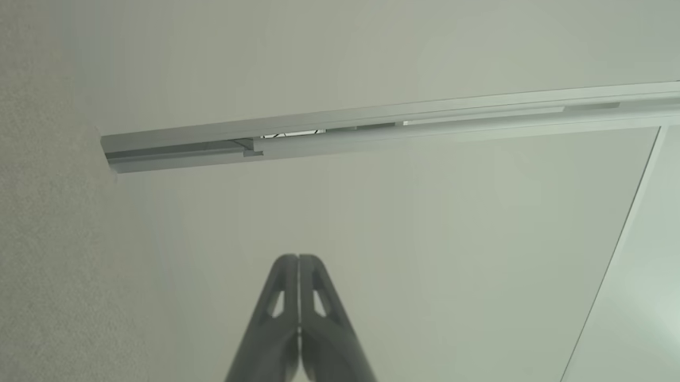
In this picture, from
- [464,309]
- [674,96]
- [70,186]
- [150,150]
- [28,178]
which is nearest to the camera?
[28,178]

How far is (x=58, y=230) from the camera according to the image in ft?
0.813

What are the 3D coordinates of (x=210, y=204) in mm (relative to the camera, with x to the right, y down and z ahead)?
(-241, 25, 711)

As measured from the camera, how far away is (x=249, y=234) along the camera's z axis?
0.749 metres

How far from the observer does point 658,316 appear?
1029 millimetres

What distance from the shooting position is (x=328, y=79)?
649 millimetres

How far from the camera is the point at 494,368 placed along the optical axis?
3.368 feet

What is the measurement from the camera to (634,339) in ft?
3.451

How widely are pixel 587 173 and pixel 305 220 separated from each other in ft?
1.861

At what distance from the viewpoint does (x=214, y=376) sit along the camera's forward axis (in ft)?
2.900

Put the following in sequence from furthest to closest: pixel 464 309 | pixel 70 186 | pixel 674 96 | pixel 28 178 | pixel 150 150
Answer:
pixel 464 309, pixel 674 96, pixel 150 150, pixel 70 186, pixel 28 178

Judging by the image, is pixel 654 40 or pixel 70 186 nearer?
pixel 70 186

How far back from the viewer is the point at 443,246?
0.837 metres

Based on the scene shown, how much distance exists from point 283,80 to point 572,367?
3.516 ft

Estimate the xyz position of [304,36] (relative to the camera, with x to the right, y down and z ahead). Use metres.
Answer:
(-0.055, -0.231, 0.614)

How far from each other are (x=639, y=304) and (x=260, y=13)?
1.105 m

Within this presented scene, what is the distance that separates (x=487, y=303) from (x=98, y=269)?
856 mm

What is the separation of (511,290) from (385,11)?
0.668 m

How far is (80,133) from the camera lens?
1.025 feet

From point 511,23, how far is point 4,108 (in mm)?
680

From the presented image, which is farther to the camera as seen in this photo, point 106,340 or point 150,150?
point 150,150

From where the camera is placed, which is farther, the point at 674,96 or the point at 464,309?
the point at 464,309

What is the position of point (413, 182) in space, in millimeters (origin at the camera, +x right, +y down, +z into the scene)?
(139, -15, 764)
